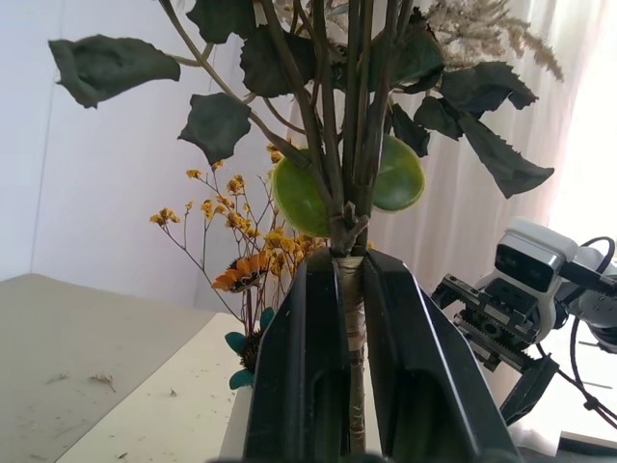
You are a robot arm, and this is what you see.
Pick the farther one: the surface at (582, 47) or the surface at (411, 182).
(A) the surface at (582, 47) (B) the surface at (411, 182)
(A) the surface at (582, 47)
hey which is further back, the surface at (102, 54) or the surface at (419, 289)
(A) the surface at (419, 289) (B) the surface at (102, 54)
(B) the surface at (102, 54)
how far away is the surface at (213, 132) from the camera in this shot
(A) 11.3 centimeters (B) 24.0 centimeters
(A) 11.3 centimeters
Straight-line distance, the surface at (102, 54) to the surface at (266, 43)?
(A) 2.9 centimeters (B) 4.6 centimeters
(B) 4.6 centimeters
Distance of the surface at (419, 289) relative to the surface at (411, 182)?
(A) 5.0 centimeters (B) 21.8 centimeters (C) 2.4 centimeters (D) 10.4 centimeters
(A) 5.0 centimeters
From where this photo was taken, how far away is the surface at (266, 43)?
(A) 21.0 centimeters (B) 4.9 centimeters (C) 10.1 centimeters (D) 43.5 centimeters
(C) 10.1 centimeters
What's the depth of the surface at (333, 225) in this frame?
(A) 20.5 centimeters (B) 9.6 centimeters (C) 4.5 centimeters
(B) 9.6 centimeters
